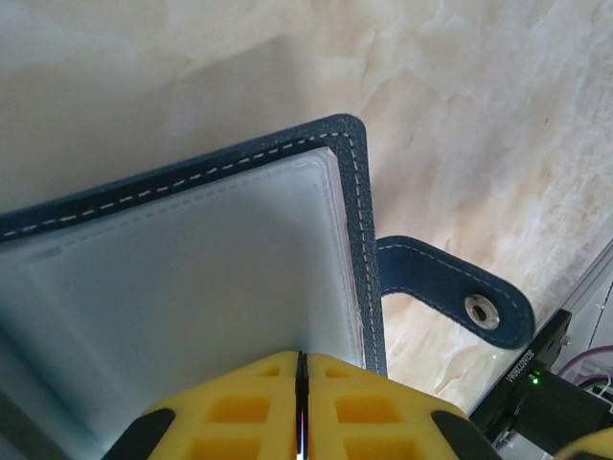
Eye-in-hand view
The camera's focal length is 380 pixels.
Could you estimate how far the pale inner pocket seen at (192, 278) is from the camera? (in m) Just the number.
0.074
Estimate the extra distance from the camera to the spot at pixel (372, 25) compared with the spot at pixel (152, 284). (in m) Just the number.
0.029
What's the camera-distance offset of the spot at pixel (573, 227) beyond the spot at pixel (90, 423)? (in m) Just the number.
0.225
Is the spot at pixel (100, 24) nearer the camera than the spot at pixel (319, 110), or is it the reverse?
spot at pixel (100, 24)
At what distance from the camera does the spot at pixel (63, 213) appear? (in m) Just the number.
0.064
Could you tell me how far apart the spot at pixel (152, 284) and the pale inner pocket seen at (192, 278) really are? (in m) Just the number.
0.007
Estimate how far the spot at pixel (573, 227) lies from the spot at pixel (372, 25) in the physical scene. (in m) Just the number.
0.288
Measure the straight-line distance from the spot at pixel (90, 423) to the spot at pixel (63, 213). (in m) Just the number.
0.043
